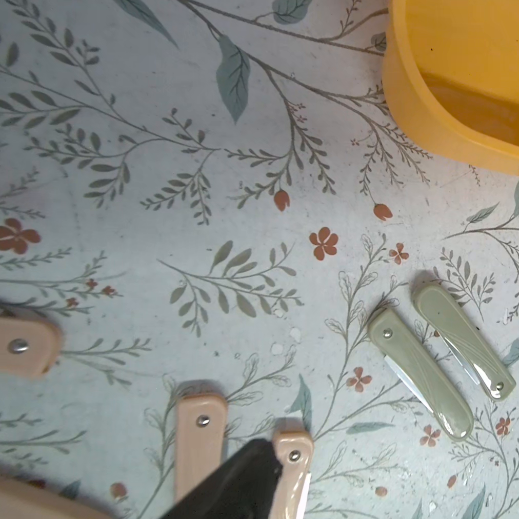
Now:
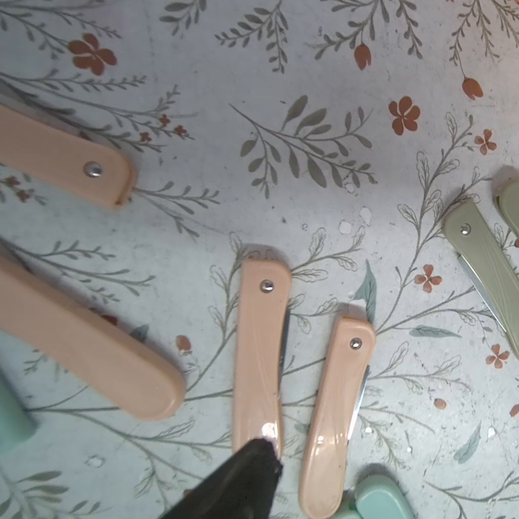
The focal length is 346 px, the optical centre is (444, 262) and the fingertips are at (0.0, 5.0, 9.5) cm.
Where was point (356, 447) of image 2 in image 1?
out of view
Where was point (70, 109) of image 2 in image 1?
out of view
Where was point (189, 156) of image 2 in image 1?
[118, 312]
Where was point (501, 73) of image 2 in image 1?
[407, 196]
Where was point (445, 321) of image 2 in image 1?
[379, 414]
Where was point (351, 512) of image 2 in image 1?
out of view
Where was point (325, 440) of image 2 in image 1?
out of view
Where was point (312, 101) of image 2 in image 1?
[237, 244]
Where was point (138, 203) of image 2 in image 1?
[66, 365]
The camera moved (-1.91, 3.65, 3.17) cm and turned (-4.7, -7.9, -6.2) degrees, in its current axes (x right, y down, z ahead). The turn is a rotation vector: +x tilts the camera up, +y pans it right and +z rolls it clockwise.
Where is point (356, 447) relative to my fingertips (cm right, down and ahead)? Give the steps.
Same point in image 1: out of view, so can't triangulate
Estimated depth ≈ 19.1 cm
Right of the camera ≈ -4.8 cm
Down from the camera ≈ 9.6 cm
Offset = (right, down, depth) - fingertips = (-4.8, 9.6, 19.1) - (0.0, 5.0, 9.5) = (-4.8, 4.6, 9.6) cm
Between the fingers? no
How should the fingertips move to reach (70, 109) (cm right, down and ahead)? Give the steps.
Same point in image 1: out of view, so can't triangulate
Estimated depth ≈ 14.1 cm
Right of the camera ≈ -15.3 cm
Down from the camera ≈ -5.9 cm
Offset = (right, down, depth) - fingertips = (-15.3, -5.9, 14.1) - (0.0, 5.0, 9.5) = (-15.3, -10.9, 4.6) cm
Between the fingers? no
